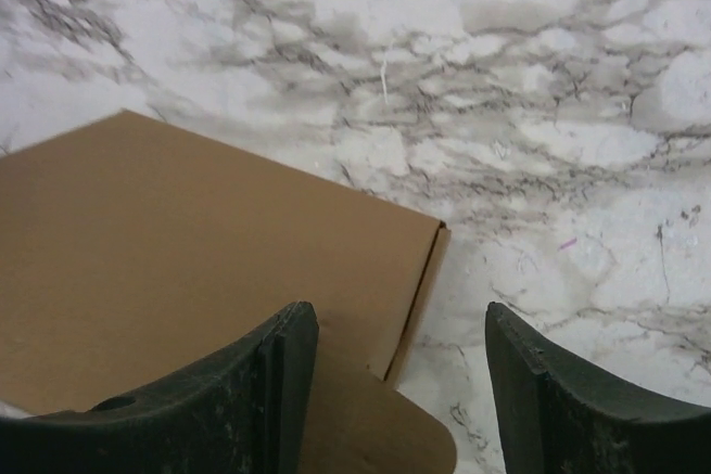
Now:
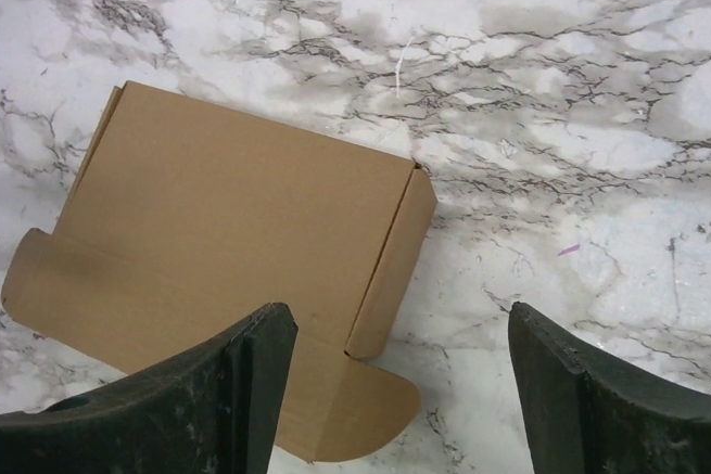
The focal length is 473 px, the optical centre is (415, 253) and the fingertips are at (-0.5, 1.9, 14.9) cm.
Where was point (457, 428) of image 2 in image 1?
[479, 419]
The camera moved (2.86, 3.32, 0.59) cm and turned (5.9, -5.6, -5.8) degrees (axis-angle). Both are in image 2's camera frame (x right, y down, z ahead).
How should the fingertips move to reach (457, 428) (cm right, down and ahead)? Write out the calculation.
Same point in image 1: (479, 419)
Lens distortion: small
With the camera's turn undone = (479, 419) rotated by (-5.9, 5.6, 5.8) degrees = (510, 488)
Shift in y = 488 - 428 = 60 px
Pixels from centre = 488 - 253 = 235 px
Depth = (focal length · move down - pixels from centre · move ahead) / shift = (473 · 3.32 - 235 · 0.59) / 60 = (1570.36 - 138.65) / 60 = 1431.71 / 60 = 23.9 cm
Right of the camera = (x - centre x) · depth / focal length = (457 - 415) · 23.9 / 473 = 2.1 cm
Down from the camera = (y - centre y) · depth / focal length = (428 - 253) · 23.9 / 473 = 8.8 cm
Offset = (right, down, depth) - fingertips = (2.1, 8.8, 23.9) - (-0.5, 1.9, 14.9) = (2.6, 6.9, 9.0) cm
Between the fingers? no
